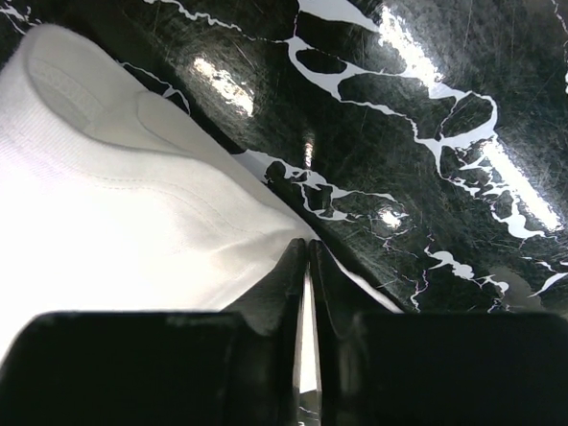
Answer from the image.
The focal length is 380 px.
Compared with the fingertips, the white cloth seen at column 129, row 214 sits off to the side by 6.4 centimeters to the left.
